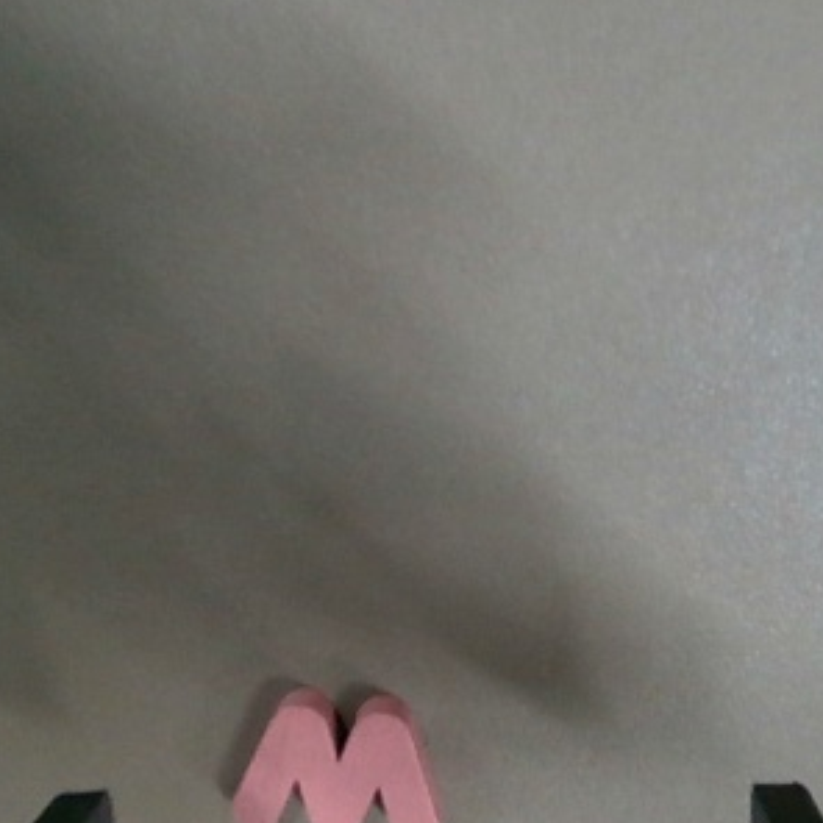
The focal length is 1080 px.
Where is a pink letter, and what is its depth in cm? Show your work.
Location: (293, 760)
Edges: (251, 760), (429, 774)
Span in the image = √((429 - 251)² + (774 - 760)²) = 179 px
Actual span ≈ 3.1 cm
Distance = focal length · actual span / span in the image = 1080 · 3.1 / 179 = 18.7 cm
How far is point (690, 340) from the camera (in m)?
0.183
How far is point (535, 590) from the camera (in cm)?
18.8
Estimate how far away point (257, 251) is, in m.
0.181
